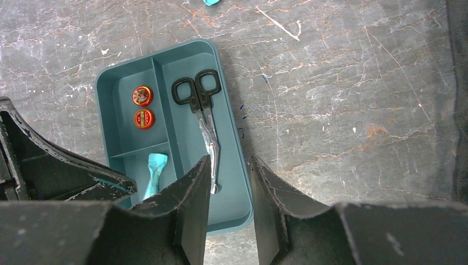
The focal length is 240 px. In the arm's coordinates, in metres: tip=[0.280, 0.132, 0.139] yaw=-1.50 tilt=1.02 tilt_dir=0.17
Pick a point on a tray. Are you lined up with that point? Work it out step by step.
Tray: at (173, 138)
Where the gripper would land if it went straight down: (249, 161)
Error right in the picture: about -0.089 m
Error up in the picture: about 0.028 m
Picture right, in the arm's axes = (cos(yaw), sin(yaw)) = (cos(-1.50), sin(-1.50)) = (0.071, -0.997)
Picture up, in the arm's axes = (-sin(yaw), cos(yaw)) = (0.997, 0.071)
Move = error right * picture right + error up * picture up = -0.089 * (0.071, -0.997) + 0.028 * (0.997, 0.071) = (0.022, 0.091) m
Goal = tip + move = (0.280, 0.132) + (0.022, 0.091) = (0.302, 0.223) m
Distance to move = sqrt(0.022^2 + 0.091^2) = 0.094 m
Lined up (within 0.02 m)? 0.094 >= 0.02, so no
